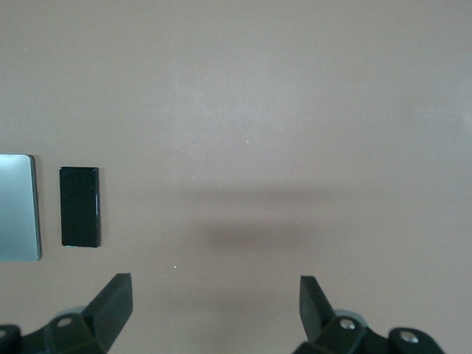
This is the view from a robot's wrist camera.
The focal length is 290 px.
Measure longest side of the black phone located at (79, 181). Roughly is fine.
~16 cm.
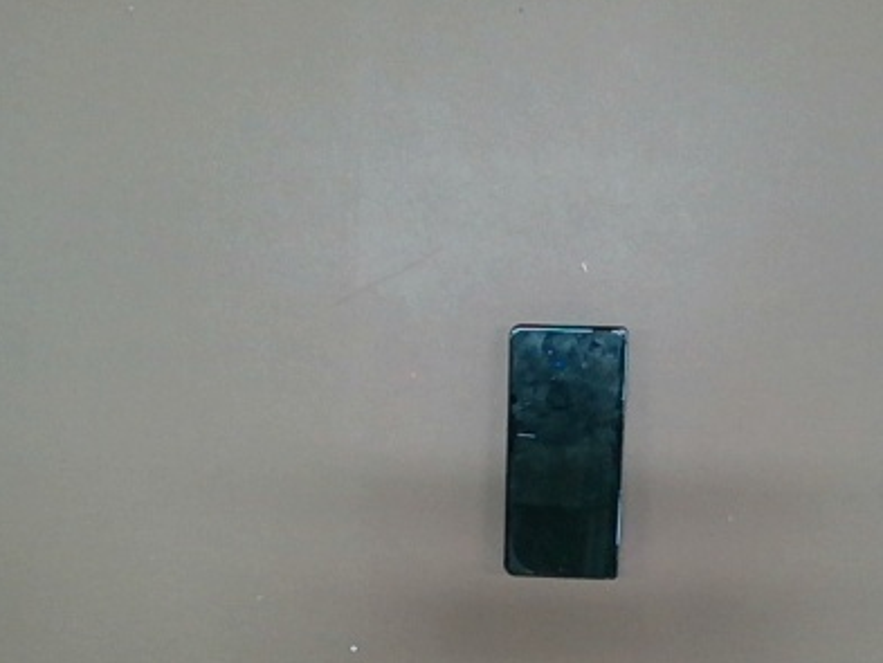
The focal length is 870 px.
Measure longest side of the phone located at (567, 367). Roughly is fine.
~16 cm.
